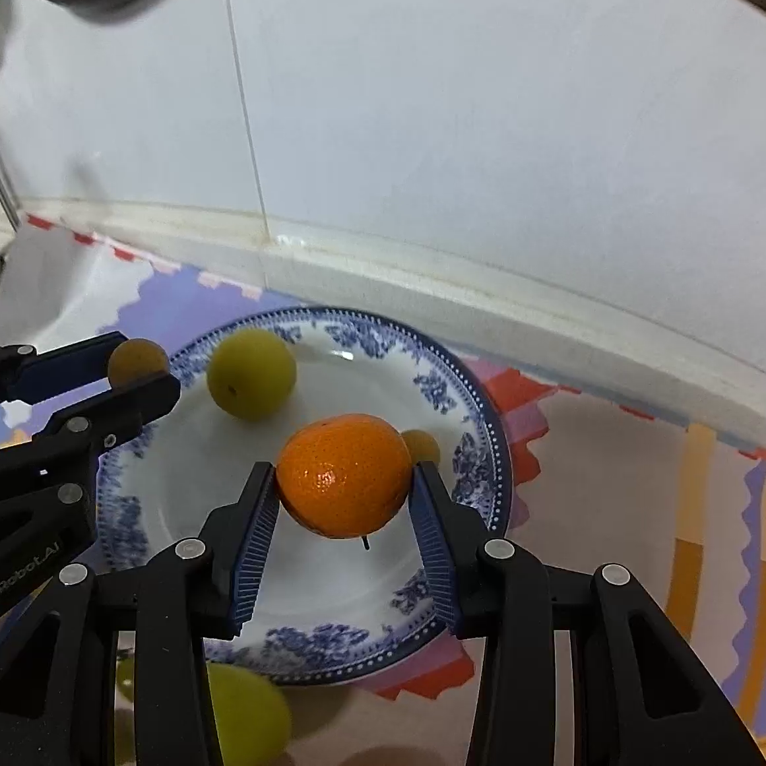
Input: Want the yellow-green fruit near (251, 374) farther from the image centre? Push it from which side, right or left?
Output: Right
Input: If a finger tracing straight across the picture must touch the small brownish-yellow fruit near (423, 448) before the yellow-green fruit near (251, 374), does it start from the right or left?
Output: Right
